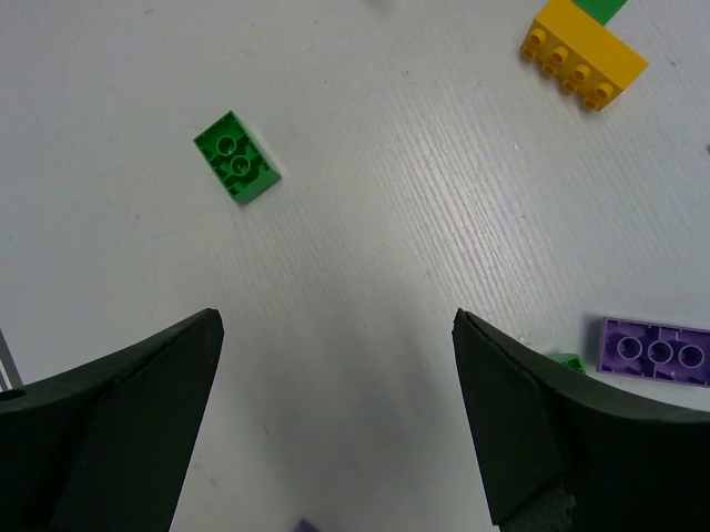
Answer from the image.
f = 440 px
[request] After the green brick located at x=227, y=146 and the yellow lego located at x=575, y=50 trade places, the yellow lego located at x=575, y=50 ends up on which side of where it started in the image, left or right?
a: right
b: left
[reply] b
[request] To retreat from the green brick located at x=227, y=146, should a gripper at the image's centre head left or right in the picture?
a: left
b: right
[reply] b
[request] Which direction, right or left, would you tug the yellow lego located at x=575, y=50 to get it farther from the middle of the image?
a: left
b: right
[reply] b
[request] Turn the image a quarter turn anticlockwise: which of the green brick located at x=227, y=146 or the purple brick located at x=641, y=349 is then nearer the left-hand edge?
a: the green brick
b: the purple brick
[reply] a
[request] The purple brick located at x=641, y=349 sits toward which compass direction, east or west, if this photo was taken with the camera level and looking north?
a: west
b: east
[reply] b
